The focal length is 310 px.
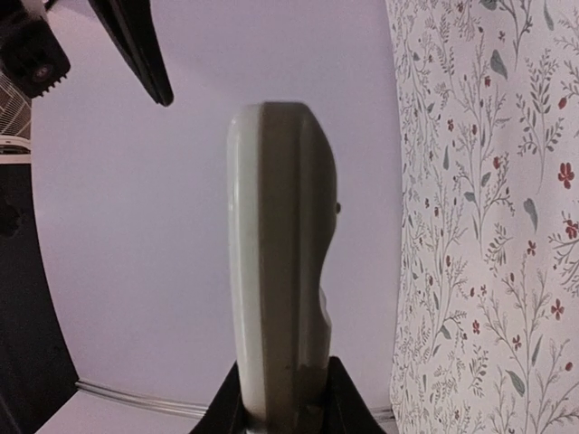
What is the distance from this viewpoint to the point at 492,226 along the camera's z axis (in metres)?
0.25

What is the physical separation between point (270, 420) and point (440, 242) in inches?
15.34

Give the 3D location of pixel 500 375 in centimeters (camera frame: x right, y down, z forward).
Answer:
(20.0, 15.2, 21.3)

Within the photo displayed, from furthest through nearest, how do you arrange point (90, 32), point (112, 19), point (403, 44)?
point (90, 32)
point (403, 44)
point (112, 19)

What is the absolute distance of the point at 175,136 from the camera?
0.61 m

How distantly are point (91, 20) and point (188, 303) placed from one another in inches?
30.33

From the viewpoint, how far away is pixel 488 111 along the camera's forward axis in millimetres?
239

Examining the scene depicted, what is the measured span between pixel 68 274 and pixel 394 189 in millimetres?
841

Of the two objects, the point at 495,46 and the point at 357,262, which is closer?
the point at 495,46

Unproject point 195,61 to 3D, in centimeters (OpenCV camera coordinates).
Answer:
(-19.4, -32.2, 58.6)

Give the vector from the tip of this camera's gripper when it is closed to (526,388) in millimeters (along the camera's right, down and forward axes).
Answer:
(195, 92, 77)

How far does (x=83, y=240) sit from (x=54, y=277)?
18.0 cm

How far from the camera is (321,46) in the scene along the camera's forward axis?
0.56 m

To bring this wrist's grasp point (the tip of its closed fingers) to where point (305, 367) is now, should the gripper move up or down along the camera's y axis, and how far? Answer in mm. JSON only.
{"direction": "up", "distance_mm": 18}

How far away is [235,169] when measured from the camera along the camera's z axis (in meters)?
0.05

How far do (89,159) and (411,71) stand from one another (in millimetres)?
715

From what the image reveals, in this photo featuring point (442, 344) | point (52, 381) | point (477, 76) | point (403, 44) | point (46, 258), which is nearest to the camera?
point (477, 76)

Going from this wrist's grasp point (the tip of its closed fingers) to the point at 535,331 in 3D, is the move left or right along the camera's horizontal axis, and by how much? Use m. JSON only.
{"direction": "right", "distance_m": 0.193}

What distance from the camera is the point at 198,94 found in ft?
1.96

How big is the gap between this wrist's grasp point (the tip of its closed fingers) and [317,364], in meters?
0.04

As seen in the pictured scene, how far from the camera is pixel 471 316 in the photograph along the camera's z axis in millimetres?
287

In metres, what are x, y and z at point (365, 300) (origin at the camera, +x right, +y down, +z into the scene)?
(0.166, 0.187, 0.628)

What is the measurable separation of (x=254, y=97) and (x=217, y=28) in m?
0.19

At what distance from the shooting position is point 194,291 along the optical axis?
2.169ft

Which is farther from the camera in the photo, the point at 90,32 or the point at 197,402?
the point at 197,402

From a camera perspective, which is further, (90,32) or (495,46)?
(90,32)

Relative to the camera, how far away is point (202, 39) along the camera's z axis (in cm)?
57.8
